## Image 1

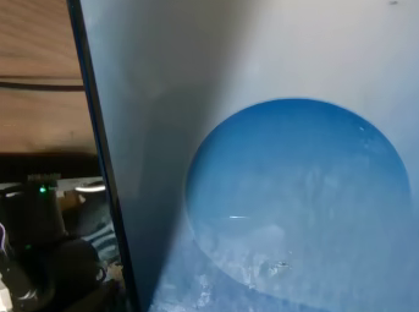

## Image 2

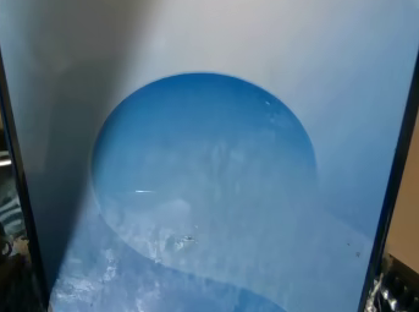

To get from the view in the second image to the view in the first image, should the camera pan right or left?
left
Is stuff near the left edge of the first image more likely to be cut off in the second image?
yes
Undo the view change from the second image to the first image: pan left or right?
right
